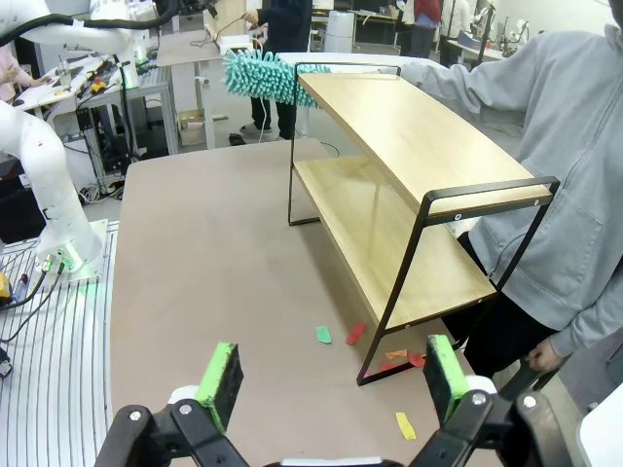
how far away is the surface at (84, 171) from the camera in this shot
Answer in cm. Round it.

Roughly 210 centimetres from the viewpoint.

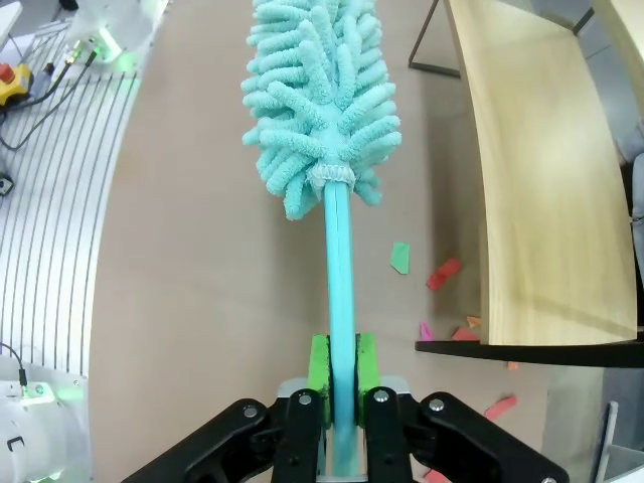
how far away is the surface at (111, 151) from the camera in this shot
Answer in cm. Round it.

Roughly 57 centimetres from the viewpoint.

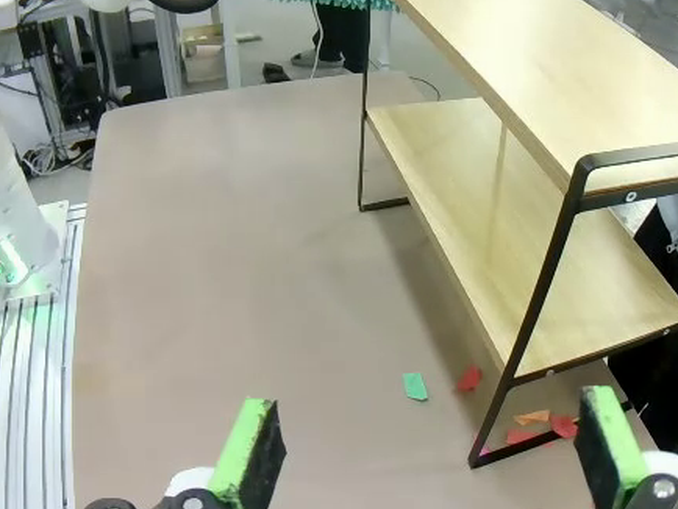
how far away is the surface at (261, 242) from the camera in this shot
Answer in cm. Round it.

Roughly 75 centimetres from the viewpoint.

